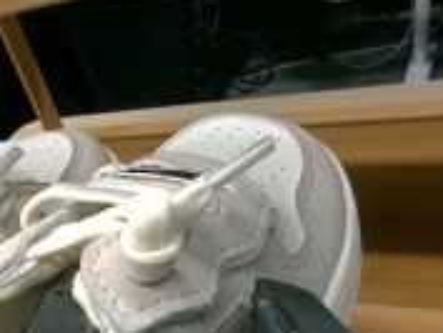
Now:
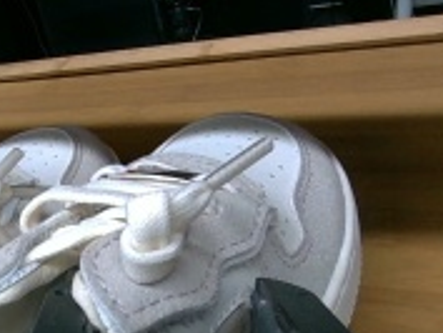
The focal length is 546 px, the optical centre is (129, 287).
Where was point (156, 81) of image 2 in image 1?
out of view
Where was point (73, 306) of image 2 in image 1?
moved
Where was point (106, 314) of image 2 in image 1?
moved
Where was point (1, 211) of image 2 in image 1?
moved
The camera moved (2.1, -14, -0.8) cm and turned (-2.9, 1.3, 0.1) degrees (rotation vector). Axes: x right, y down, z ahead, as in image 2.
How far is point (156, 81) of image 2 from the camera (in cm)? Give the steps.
In image 1: out of view, so can't triangulate
Depth ≈ 31.3 cm
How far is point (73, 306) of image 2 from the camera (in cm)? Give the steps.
In image 1: it moved, so can't triangulate
Depth ≈ 9.1 cm
